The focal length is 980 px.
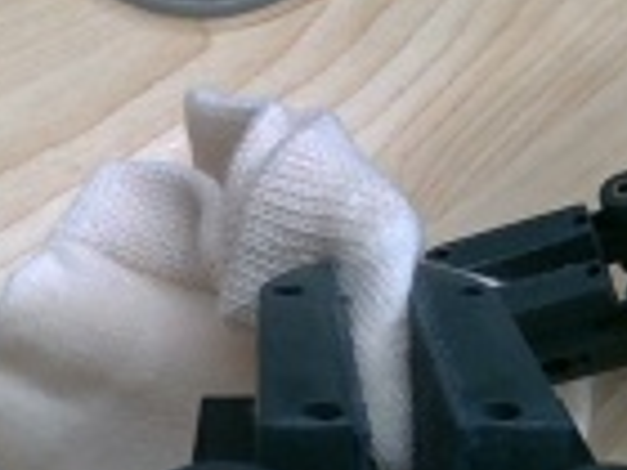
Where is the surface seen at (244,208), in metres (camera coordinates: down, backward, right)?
(-0.003, -0.112, -0.008)

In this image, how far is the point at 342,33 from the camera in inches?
10.39

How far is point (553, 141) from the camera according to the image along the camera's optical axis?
25.9cm

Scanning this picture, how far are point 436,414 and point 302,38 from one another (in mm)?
186

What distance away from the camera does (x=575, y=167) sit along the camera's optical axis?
254 millimetres

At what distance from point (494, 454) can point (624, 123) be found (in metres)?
0.21

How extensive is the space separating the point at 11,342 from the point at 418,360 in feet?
0.22

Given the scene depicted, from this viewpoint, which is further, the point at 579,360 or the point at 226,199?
the point at 579,360

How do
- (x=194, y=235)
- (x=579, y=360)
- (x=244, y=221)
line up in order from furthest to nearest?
(x=579, y=360) > (x=194, y=235) > (x=244, y=221)

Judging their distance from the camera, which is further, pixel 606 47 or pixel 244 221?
pixel 606 47

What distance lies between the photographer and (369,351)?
9.9 cm

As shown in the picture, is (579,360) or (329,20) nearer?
(579,360)

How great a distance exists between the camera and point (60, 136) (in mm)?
216

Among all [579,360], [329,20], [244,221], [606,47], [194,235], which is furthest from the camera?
[606,47]

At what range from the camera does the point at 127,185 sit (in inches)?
5.67

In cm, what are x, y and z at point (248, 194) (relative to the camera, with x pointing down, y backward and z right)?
(-0.5, -11.2, -0.8)

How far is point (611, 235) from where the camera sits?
188mm

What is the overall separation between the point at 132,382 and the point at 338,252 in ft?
0.12

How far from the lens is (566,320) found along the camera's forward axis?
0.17m

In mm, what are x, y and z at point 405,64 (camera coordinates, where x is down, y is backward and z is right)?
(-45, -262, 24)

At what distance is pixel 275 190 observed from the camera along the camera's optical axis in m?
0.11

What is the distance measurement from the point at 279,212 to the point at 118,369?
0.117ft
